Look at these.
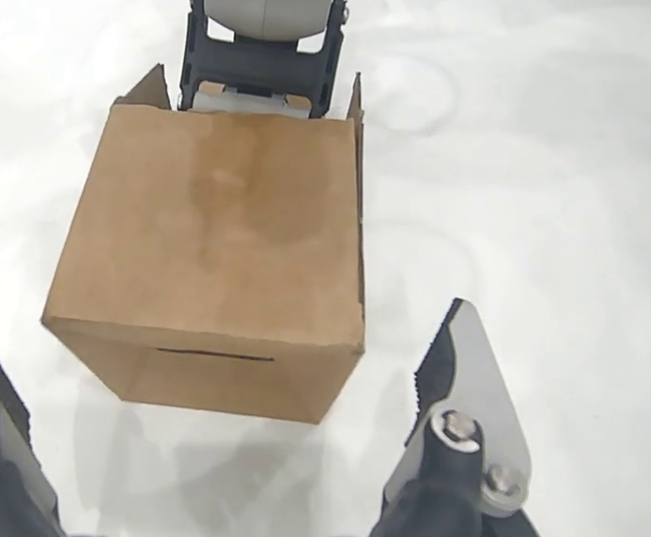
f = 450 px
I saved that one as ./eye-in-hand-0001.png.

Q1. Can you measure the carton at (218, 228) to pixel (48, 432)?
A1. 116 millimetres

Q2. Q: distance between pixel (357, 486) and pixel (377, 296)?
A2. 81 millimetres

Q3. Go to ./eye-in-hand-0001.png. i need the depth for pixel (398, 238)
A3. 228 millimetres

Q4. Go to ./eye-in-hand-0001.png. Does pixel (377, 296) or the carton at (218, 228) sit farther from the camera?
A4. Pixel (377, 296)

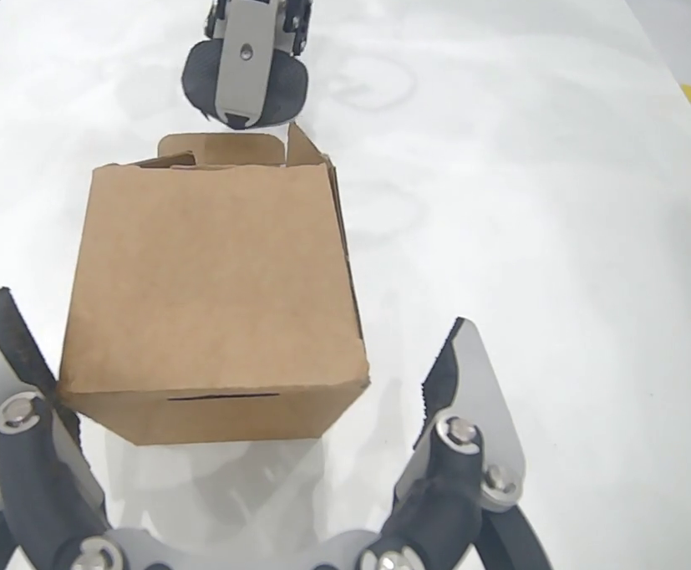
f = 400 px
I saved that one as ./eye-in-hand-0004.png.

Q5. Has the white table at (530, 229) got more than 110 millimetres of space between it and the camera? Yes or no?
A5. Yes

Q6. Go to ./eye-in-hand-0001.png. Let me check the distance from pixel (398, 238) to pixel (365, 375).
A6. 72 millimetres

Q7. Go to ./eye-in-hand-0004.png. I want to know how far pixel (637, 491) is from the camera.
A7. 193 millimetres

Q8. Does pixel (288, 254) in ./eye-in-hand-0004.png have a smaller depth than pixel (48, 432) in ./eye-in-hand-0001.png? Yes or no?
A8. Yes

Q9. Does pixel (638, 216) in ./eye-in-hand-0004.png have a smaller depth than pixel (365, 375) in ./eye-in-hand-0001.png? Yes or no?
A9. No

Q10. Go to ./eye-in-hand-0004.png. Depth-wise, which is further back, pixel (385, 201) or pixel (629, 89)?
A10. Pixel (629, 89)

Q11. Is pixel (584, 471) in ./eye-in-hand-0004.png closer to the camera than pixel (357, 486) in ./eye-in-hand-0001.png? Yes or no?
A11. No

